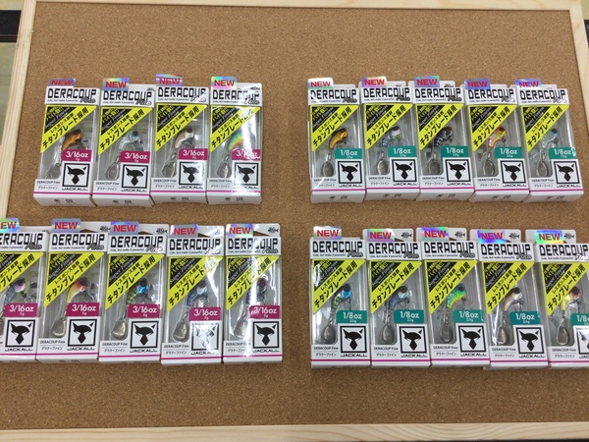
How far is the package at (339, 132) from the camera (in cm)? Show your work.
Endpoints: (330, 77), (337, 202)
Actual span ~ 12.1 cm
Span in pixels = sqrt((337 - 330)**2 + (202 - 77)**2) = 125 px
Focal length ~ 530 px
Depth = focal length * actual span / span in pixels = 530 * 12.1 / 125 = 51.3 cm
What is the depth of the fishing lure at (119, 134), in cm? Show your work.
Endpoints: (124, 78), (123, 206)
Actual span ~ 12.2 cm
Span in pixels = sqrt((124 - 123)**2 + (206 - 78)**2) = 128 px
Depth = focal length * actual span / span in pixels = 530 * 12.2 / 128 = 50.5 cm
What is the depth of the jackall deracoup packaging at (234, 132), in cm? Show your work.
Endpoints: (233, 76), (230, 203)
Actual span ~ 12.0 cm
Span in pixels = sqrt((233 - 230)**2 + (203 - 76)**2) = 127 px
Depth = focal length * actual span / span in pixels = 530 * 12.0 / 127 = 50.1 cm
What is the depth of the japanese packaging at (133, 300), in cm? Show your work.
Endpoints: (137, 223), (128, 362)
Actual span ~ 12.1 cm
Span in pixels = sqrt((137 - 128)**2 + (362 - 223)**2) = 139 px
Depth = focal length * actual span / span in pixels = 530 * 12.1 / 139 = 46.1 cm
